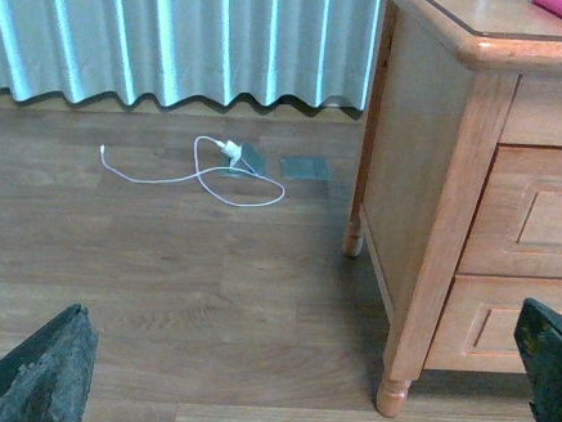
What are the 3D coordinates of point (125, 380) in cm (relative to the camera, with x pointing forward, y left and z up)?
(72.3, 22.5, -24.4)

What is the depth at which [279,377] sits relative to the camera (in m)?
0.752

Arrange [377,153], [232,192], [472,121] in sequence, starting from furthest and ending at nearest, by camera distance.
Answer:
1. [232,192]
2. [377,153]
3. [472,121]

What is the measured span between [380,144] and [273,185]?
0.477 metres

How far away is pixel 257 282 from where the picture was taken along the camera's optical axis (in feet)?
3.072

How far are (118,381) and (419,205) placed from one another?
1.584 ft

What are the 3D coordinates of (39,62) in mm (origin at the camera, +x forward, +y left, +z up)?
(1473, 712, 438)

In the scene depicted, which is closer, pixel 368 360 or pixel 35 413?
pixel 35 413

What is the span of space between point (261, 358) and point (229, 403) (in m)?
0.096

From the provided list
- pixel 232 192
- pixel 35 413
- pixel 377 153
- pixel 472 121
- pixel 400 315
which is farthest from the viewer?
pixel 232 192

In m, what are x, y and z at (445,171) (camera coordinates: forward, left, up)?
(0.485, -0.152, 0.036)

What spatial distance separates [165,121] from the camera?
1.555 metres

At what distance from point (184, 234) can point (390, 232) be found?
18.90 inches

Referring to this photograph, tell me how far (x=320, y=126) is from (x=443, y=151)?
1.130 meters

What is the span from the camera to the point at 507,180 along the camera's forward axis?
0.488 m

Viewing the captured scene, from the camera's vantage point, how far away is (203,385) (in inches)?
28.67

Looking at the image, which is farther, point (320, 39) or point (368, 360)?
point (320, 39)

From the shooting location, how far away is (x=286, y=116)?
1663mm

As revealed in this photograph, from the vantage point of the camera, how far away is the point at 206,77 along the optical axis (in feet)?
5.080

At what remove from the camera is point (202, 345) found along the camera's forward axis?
0.795 m

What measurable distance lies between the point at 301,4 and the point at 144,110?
576 millimetres

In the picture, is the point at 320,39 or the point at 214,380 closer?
the point at 214,380

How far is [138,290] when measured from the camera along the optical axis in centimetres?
89.1
